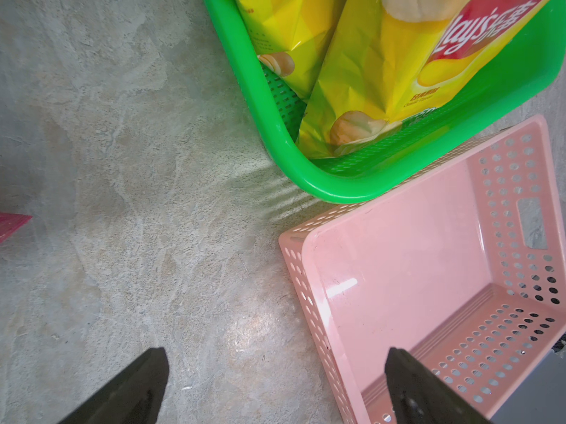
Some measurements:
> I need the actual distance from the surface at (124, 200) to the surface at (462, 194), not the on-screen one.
about 41cm
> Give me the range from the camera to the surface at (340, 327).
about 27cm
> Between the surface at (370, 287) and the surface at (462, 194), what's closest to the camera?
the surface at (370, 287)
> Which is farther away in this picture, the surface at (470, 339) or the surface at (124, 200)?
the surface at (470, 339)
